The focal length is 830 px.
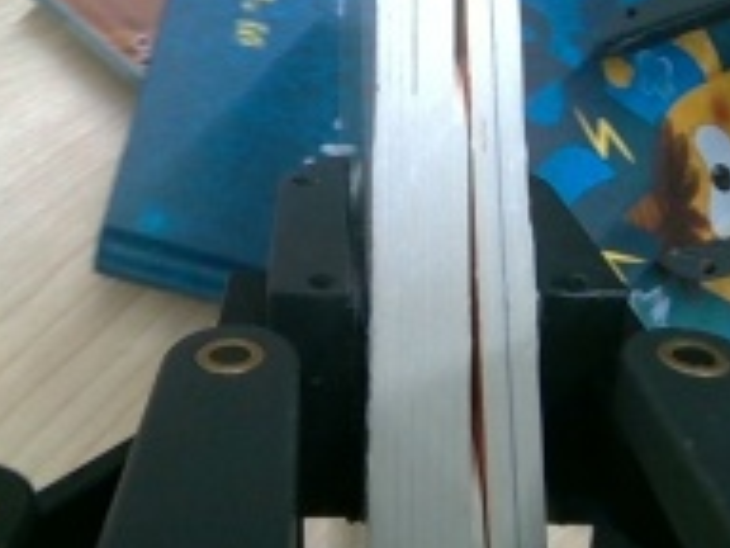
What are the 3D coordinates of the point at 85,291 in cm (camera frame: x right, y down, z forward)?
(-7.3, 0.4, 21.2)

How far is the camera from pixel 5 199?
20.8 cm

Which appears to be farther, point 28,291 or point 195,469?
point 28,291

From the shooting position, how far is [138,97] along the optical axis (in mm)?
194

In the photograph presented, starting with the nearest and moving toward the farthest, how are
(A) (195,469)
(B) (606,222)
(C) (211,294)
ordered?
(A) (195,469), (C) (211,294), (B) (606,222)

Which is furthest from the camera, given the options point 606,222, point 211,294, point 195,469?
point 606,222

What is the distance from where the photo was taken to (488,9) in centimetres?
9.0

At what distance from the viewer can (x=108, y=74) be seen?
0.22 metres

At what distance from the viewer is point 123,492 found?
6.0 cm

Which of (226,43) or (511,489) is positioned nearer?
(511,489)

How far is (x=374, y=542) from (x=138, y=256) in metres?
0.13

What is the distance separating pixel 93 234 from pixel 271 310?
0.479 feet

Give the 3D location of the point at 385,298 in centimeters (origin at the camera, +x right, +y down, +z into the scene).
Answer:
(0.2, 0.2, 8.2)

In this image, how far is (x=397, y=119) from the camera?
0.283 ft

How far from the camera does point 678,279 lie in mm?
239

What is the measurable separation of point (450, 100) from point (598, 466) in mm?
41

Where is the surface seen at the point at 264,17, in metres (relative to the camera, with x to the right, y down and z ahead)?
(-0.026, -0.066, 0.207)

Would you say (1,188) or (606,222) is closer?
(1,188)

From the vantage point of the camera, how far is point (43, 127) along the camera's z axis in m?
0.21

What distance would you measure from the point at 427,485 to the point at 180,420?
0.03 metres

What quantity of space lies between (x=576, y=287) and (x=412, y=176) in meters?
0.02

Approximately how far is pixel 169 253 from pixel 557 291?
12.7 cm

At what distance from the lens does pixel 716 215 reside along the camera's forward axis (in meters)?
0.25
